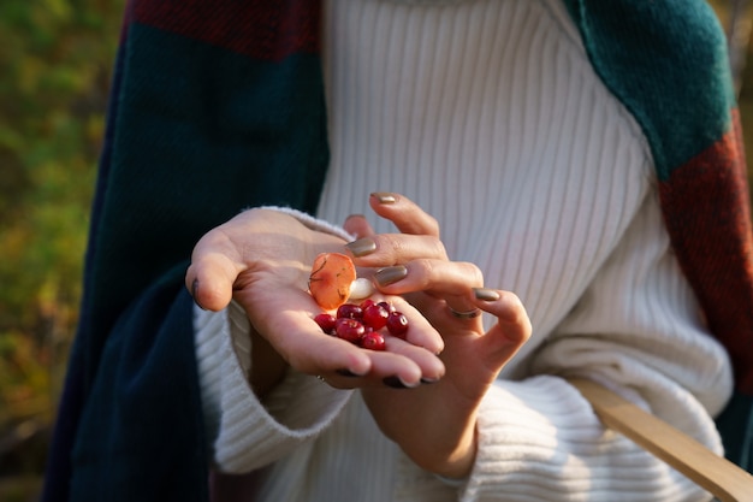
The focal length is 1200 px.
> i need the depth for the orange mushroom located at [331, 279]
[centimetres]
73.4
> What's the end-to-end length of the cluster of cranberries (centimetres)?
5.3
> In the real world, how wide is the orange mushroom located at [331, 279] (centimetres)?
3.5
> Along the viewing direction, how far away is the cluster of cranberries (centimetres)?
70.9
